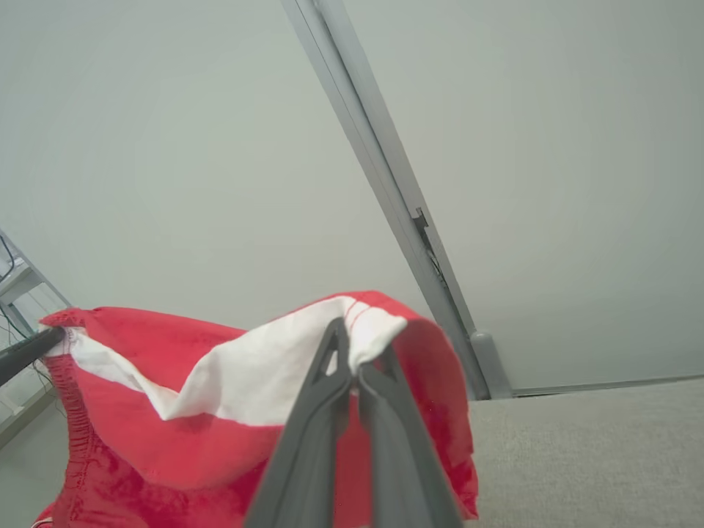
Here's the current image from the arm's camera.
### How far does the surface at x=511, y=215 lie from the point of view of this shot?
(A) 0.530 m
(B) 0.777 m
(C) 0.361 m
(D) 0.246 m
A

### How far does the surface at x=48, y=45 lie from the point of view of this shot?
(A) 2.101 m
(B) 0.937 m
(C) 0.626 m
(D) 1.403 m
C

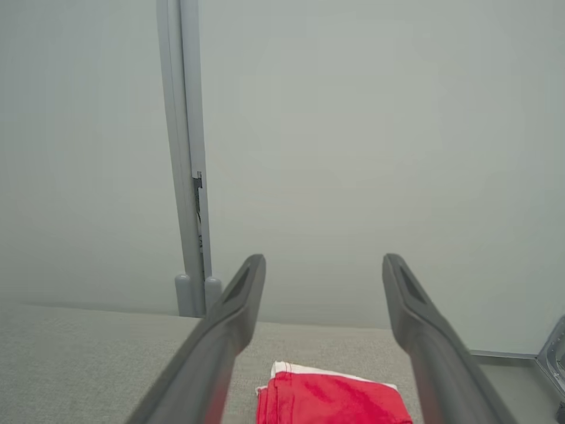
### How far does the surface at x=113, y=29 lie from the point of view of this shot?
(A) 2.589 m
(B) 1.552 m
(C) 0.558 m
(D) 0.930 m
C

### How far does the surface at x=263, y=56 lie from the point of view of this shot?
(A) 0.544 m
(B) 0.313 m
A

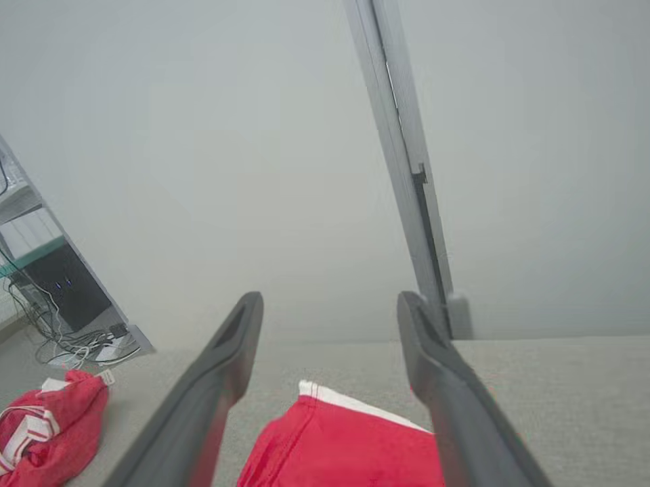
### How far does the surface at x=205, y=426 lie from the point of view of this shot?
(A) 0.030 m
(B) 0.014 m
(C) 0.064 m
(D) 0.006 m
C

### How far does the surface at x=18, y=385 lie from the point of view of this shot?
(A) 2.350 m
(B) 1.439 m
B

